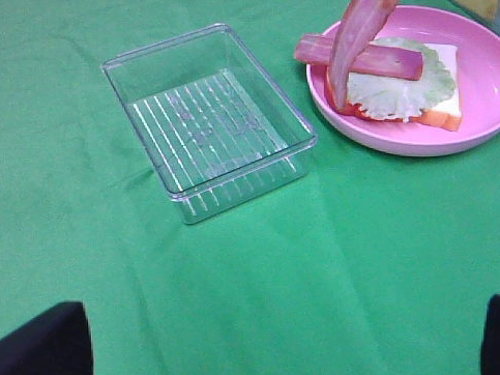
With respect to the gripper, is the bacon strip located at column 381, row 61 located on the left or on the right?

right

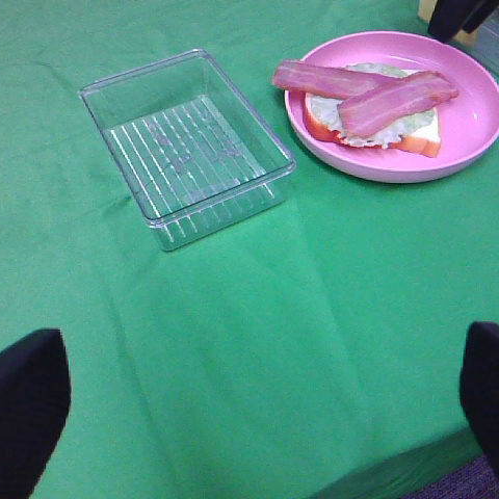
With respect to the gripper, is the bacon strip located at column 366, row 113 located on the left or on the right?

right

